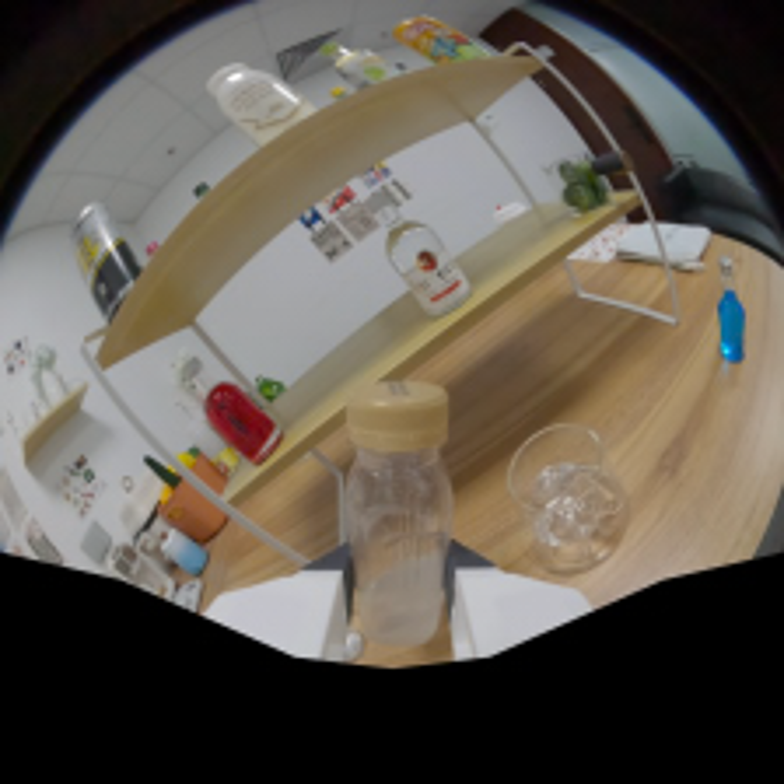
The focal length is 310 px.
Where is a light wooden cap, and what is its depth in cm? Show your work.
Location: (386, 414)
Opposite edges: (348, 416), (446, 416)
Size in pixels = 446 − 348 = 98 px
Physical size ≈ 2.9 cm
Distance from the camera = focal length × physical size ÷ size in pixels = 310 × 2.9 ÷ 98 = 9.2 cm
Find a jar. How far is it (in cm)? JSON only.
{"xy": [397, 488], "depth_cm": 9.0}
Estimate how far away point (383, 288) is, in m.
1.939
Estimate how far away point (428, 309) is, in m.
0.210
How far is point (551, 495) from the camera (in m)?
0.180
